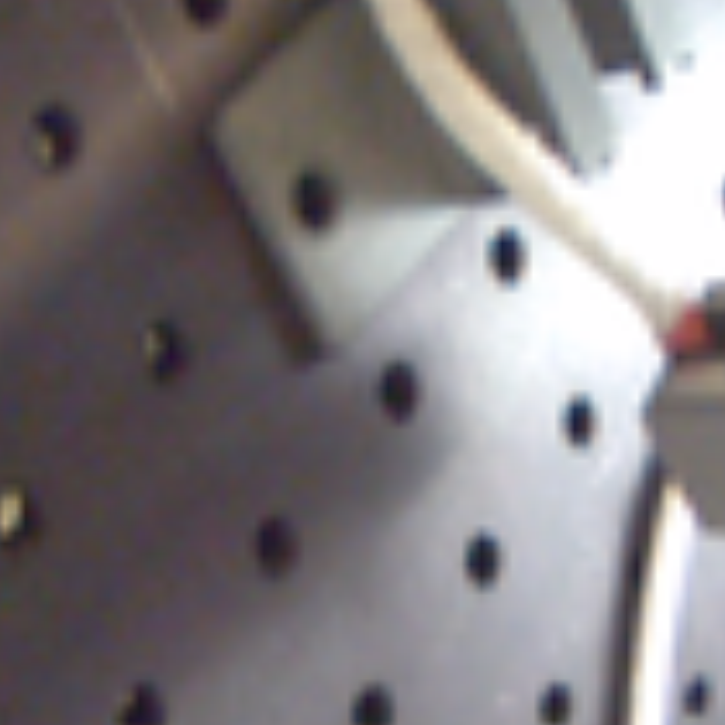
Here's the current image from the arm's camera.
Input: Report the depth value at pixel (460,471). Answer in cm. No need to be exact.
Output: 16
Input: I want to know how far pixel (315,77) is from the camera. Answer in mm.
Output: 140
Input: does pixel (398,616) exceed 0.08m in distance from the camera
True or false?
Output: true
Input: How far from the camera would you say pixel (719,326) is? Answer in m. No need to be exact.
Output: 0.13
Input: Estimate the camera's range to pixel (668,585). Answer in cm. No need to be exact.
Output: 17
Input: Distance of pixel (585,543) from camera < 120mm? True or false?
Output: false
